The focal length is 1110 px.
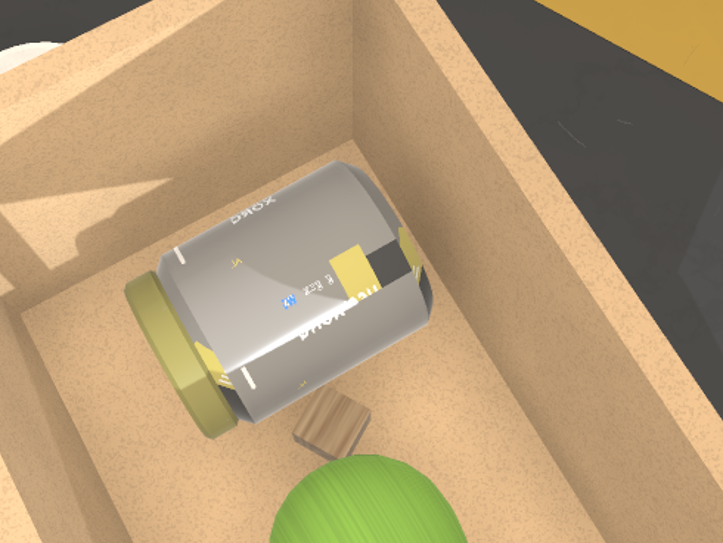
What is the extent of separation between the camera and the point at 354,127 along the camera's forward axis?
1.703 feet

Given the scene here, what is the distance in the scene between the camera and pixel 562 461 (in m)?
0.48

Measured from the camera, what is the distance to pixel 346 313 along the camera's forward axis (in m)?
0.43

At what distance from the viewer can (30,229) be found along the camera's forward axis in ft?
1.44

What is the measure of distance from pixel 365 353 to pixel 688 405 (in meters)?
0.16

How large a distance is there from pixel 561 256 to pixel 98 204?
0.662 ft

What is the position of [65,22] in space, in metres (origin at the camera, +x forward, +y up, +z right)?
(0.557, 0.126, -0.149)

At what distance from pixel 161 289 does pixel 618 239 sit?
22.0 centimetres

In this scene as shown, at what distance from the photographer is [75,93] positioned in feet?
1.22

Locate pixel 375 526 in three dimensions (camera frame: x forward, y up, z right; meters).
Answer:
(0.402, -0.092, 0.005)

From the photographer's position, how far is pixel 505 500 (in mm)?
485

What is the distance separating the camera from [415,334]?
507mm

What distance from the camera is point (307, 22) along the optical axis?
16.21 inches

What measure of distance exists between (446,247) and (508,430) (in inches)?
3.47

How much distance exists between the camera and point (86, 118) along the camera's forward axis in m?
0.39

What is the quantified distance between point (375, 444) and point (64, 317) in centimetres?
15.4

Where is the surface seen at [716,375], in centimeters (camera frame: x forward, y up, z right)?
(50.5, -4.7, 16.1)
